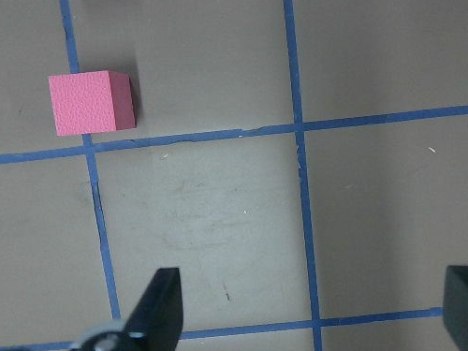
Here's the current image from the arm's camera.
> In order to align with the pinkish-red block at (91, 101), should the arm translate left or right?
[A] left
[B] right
[A] left
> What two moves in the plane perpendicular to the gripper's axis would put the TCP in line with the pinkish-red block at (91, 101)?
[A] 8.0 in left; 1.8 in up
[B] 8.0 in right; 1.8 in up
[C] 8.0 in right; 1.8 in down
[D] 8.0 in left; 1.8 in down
[A] 8.0 in left; 1.8 in up
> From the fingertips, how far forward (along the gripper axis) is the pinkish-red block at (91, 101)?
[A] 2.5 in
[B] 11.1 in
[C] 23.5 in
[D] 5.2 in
[B] 11.1 in
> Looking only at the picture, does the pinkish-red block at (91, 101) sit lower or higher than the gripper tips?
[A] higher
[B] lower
[A] higher
